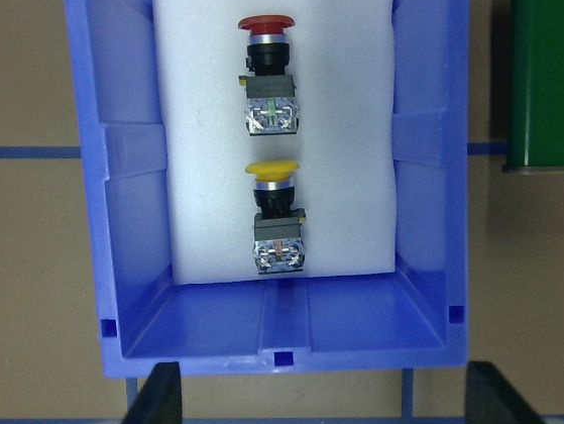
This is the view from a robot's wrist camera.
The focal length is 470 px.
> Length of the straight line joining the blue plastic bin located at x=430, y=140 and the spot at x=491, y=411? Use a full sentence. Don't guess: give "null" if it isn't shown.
Going straight from the blue plastic bin located at x=430, y=140 to the spot at x=491, y=411 covers 16.4 centimeters.
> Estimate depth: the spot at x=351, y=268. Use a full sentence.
As far as I can tell, the spot at x=351, y=268 is 35.8 centimeters from the camera.
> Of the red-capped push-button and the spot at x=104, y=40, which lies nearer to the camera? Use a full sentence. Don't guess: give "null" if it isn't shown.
Of the red-capped push-button and the spot at x=104, y=40, the lower depth value goes to the spot at x=104, y=40.
